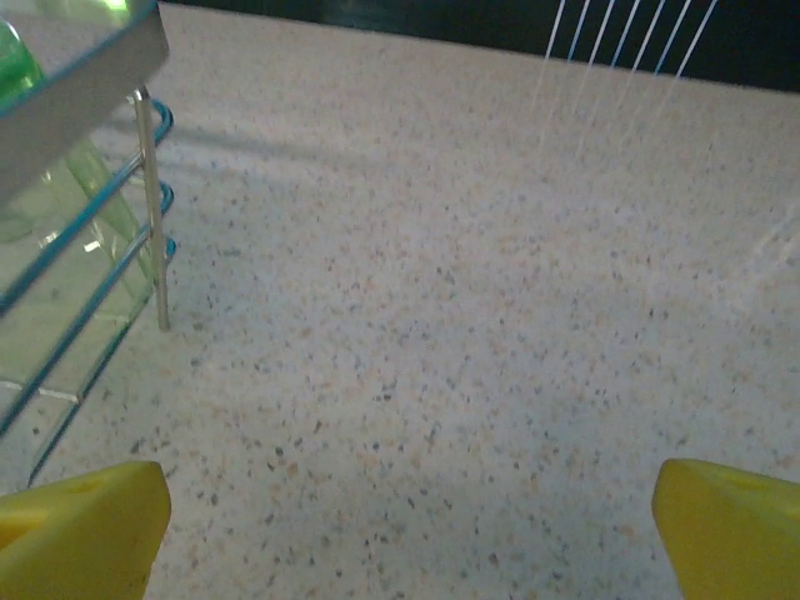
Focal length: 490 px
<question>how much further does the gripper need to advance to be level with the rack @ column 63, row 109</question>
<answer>1.6 in</answer>
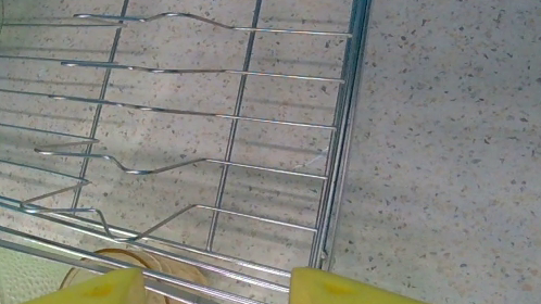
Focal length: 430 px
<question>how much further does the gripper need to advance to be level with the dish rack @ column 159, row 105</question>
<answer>9.3 in</answer>
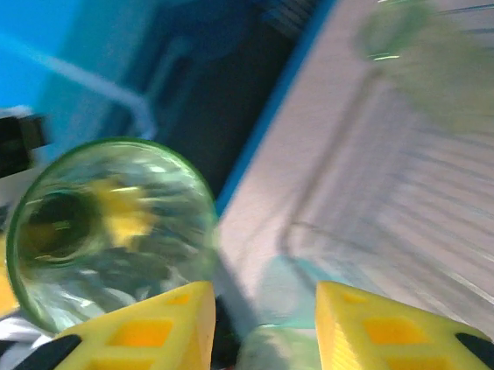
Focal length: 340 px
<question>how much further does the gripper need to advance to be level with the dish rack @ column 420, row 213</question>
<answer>9.9 in</answer>
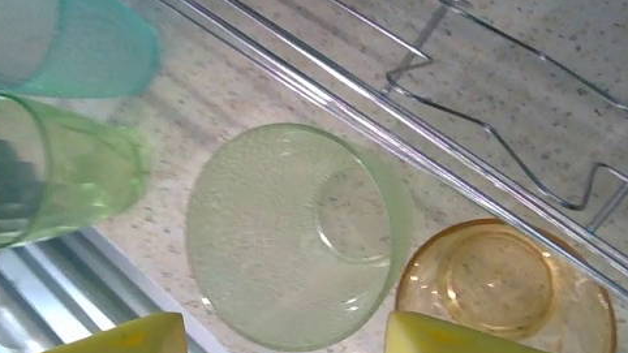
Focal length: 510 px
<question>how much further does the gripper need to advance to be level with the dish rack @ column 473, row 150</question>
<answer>6.5 in</answer>
